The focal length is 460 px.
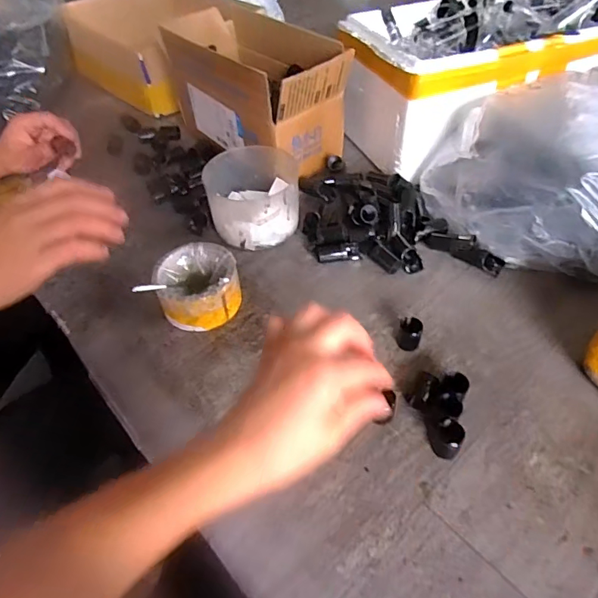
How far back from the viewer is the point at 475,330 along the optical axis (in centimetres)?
46.3

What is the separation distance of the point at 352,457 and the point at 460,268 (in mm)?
260

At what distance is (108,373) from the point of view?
1.482 feet

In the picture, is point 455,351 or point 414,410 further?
point 455,351

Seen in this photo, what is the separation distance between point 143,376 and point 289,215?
0.244 metres

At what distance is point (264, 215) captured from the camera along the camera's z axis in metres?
0.526

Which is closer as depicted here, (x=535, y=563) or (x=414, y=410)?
(x=535, y=563)

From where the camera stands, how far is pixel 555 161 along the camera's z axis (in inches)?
17.81

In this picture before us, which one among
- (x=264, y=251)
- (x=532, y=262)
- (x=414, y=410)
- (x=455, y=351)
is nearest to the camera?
(x=414, y=410)

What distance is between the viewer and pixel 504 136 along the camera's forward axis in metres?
0.479

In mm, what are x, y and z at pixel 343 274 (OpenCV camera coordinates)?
(52, -28, 527)

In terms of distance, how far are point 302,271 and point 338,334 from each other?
231mm

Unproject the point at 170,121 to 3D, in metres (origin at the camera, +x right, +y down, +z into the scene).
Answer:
(-0.225, -0.312, 0.798)

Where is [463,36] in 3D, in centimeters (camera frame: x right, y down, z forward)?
(22.4, -36.0, 61.4)

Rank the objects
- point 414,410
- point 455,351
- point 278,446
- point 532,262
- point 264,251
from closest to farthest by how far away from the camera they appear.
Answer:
point 278,446
point 414,410
point 455,351
point 532,262
point 264,251

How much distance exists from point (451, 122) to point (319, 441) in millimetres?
460

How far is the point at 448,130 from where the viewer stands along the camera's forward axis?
57.5 centimetres

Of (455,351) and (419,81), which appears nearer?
(455,351)

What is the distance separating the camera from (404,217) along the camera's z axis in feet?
1.848

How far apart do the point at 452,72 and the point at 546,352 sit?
1.101 feet

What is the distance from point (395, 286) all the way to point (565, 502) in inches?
10.05

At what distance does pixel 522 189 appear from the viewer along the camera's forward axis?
0.459 meters

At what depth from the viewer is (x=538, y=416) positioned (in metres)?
0.401
